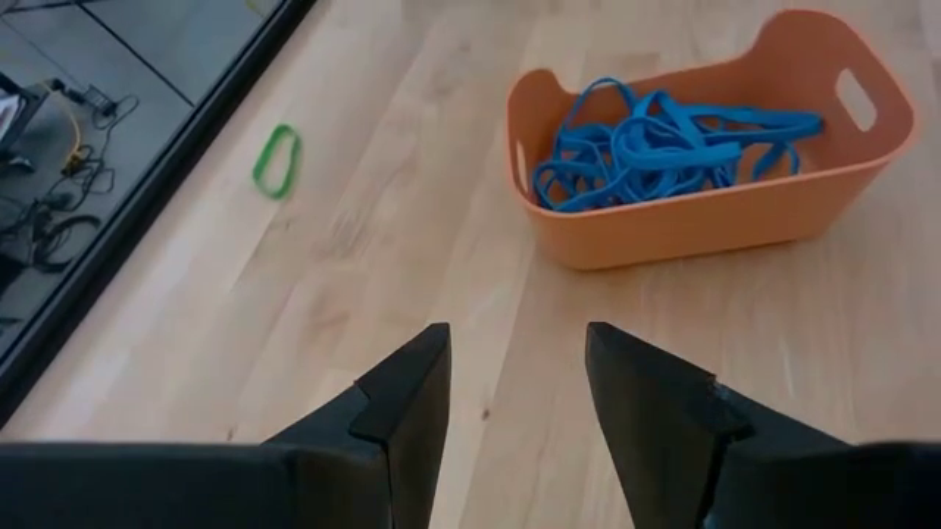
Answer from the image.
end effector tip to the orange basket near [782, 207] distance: 14.3cm
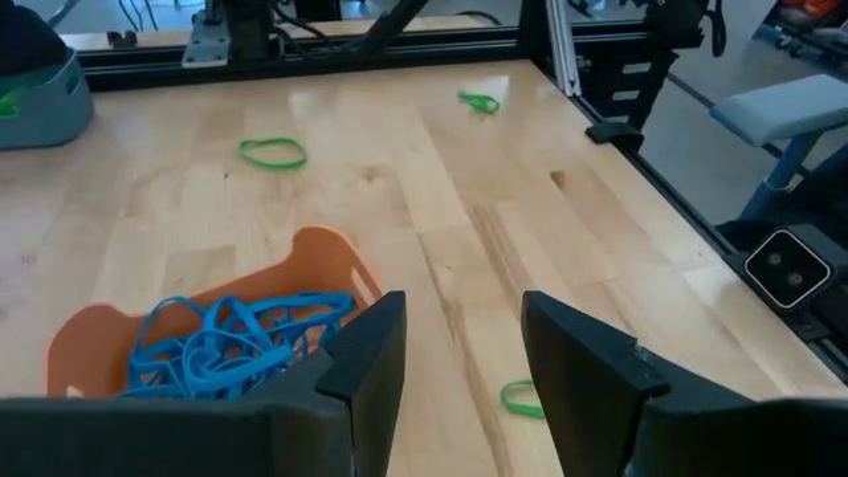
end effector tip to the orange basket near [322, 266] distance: 18.2cm
